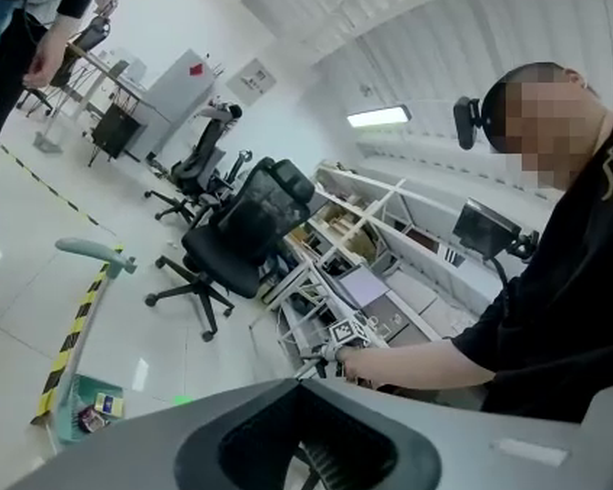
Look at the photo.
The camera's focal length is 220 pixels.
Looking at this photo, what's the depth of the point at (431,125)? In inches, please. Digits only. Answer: 99.0
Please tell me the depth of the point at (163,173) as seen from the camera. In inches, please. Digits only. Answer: 111.0
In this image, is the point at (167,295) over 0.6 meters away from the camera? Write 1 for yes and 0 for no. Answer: 1
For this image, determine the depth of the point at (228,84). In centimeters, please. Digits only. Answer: 280.4
